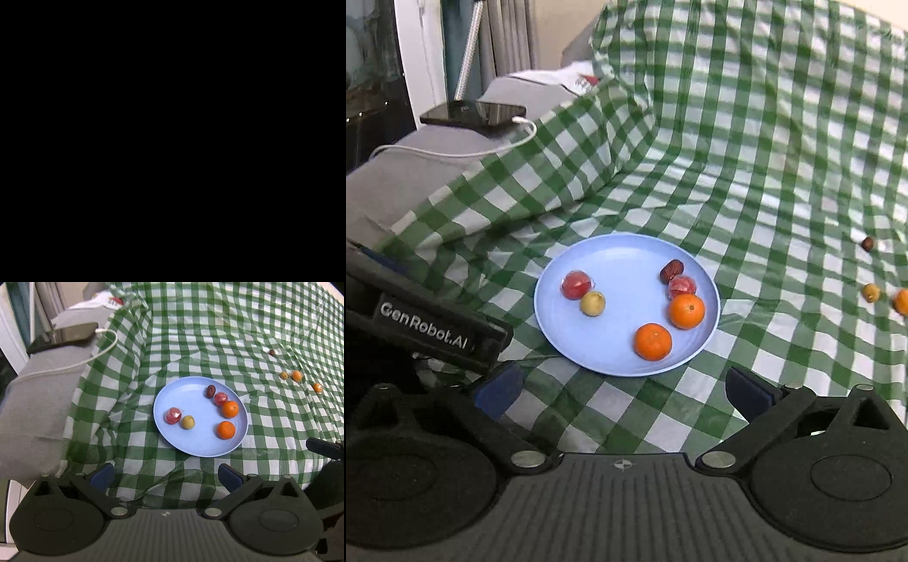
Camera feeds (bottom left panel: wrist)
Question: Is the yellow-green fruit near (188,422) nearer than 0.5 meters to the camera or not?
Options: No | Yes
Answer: Yes

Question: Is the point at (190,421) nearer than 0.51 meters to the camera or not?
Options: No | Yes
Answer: Yes

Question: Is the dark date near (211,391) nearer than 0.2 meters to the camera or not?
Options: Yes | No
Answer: No

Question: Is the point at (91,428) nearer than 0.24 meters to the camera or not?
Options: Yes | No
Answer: Yes

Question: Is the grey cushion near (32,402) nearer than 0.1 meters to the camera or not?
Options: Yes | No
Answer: No

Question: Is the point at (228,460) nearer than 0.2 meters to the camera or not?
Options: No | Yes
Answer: No

